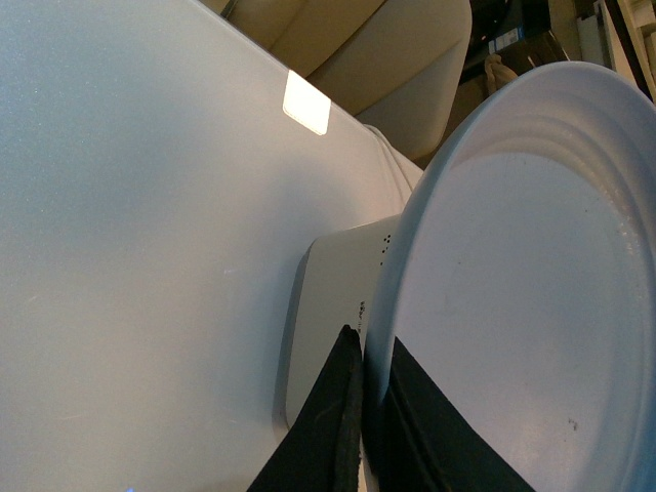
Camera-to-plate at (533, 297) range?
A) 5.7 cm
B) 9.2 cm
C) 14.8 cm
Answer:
C
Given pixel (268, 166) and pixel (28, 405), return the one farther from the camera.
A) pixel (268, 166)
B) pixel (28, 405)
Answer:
A
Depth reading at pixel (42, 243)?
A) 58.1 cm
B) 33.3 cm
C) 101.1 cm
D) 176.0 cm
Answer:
B
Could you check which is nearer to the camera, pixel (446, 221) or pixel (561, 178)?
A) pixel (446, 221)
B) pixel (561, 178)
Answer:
A
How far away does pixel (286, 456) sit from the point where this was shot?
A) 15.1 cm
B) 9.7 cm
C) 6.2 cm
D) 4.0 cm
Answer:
C
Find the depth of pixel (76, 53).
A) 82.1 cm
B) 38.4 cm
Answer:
B
